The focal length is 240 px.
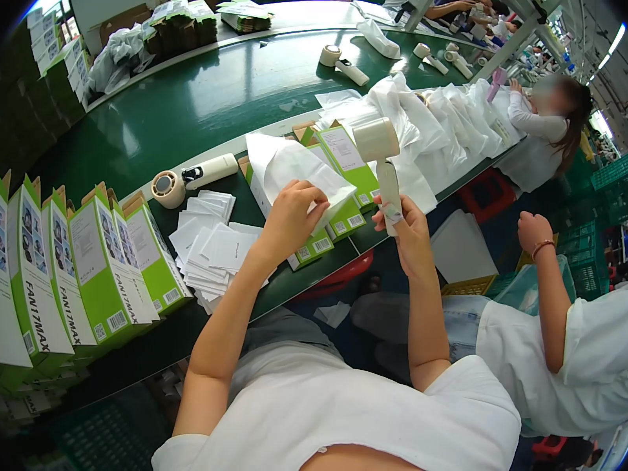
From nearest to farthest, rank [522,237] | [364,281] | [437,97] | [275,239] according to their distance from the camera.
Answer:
[275,239] < [522,237] < [437,97] < [364,281]

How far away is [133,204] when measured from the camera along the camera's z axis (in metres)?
0.381

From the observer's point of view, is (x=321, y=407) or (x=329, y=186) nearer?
(x=321, y=407)

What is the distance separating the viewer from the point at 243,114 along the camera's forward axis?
1.586 feet

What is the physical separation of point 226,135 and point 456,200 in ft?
4.587

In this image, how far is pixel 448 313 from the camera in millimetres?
528

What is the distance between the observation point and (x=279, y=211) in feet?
1.017

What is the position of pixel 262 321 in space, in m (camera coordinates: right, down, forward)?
(-0.119, 0.198, 0.527)

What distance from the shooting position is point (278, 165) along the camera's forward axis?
15.70 inches

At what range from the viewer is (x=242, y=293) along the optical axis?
0.302 meters

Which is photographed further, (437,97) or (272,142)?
(437,97)

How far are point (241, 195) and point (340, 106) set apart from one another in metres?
0.332

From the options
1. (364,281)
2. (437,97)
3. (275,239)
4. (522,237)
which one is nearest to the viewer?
(275,239)

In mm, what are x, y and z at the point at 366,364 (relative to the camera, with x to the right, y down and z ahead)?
(249, 618, 1021)

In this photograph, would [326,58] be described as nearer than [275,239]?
No

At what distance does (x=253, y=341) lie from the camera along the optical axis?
0.480m

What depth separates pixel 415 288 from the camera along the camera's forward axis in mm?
333

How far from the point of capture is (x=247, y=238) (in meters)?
0.392

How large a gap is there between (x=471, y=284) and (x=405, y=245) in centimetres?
105.9

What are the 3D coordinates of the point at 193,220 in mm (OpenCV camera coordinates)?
(-207, -27, 380)

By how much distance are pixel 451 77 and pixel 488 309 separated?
101.6 cm

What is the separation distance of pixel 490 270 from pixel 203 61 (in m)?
1.855

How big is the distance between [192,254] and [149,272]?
0.082 m
